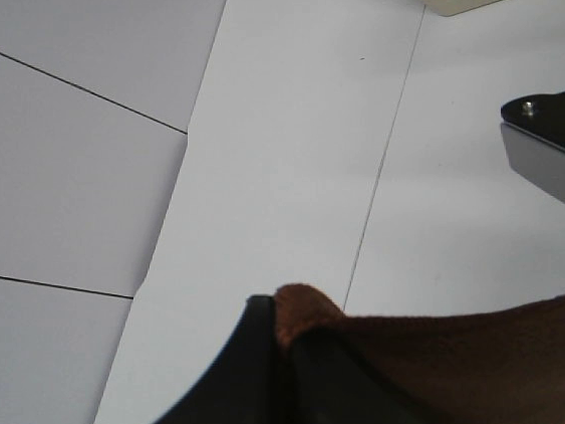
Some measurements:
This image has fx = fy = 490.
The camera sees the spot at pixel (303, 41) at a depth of 92.6 cm.
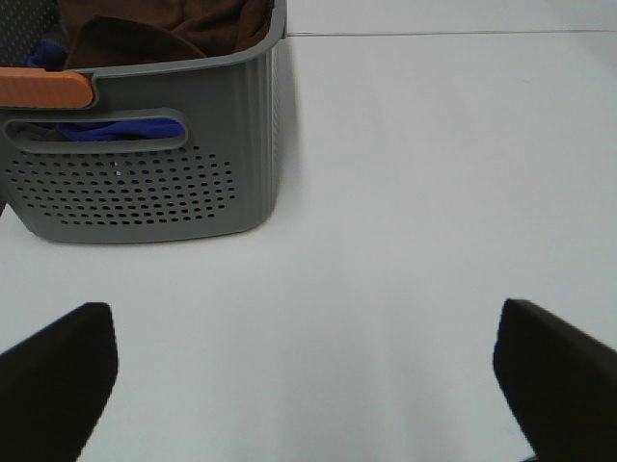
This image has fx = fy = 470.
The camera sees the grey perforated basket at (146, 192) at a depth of 38.5 cm.
